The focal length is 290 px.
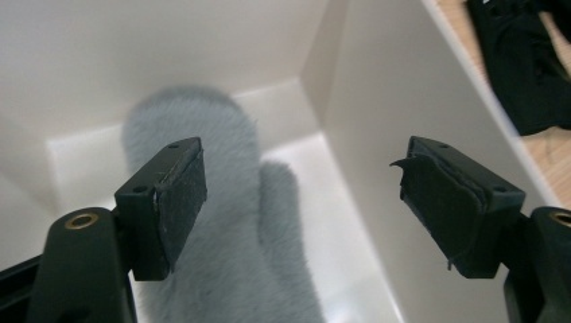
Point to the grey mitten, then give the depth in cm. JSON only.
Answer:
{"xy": [221, 222], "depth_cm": 21.1}

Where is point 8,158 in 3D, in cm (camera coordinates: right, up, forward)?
(-17.4, 0.2, 18.3)

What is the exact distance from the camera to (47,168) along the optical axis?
0.20 meters

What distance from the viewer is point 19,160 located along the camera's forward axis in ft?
0.62

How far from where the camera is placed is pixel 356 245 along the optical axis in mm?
231

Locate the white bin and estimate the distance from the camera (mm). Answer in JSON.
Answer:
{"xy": [404, 86], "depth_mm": 160}

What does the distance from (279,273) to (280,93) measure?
0.15 meters

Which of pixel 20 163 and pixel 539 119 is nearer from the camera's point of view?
pixel 20 163

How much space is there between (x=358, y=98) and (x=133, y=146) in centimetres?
16.7

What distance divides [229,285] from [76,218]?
0.484ft

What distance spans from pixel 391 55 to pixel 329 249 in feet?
0.47

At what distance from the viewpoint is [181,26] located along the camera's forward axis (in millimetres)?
168

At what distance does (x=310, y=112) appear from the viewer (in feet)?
0.85

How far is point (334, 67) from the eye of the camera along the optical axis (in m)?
0.21

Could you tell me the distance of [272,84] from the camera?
0.26m

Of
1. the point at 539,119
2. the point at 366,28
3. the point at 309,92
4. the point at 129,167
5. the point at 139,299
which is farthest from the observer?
the point at 539,119

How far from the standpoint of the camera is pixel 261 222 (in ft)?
0.73

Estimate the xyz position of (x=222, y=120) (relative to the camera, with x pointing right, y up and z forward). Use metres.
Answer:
(-0.050, 0.033, 0.233)

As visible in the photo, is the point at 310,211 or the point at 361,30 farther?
the point at 310,211
